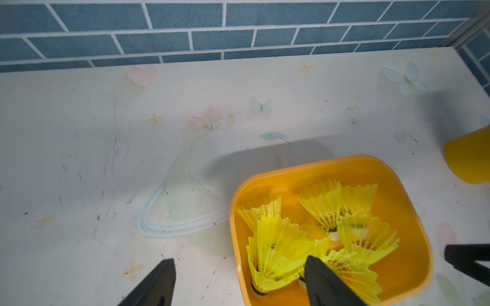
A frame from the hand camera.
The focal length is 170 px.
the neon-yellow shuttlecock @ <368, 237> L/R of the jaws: right
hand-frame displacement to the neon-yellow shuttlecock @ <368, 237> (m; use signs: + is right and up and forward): (0.180, -0.106, 0.107)
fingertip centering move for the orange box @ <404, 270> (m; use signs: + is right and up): (0.212, -0.126)
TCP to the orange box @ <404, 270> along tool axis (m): 0.076
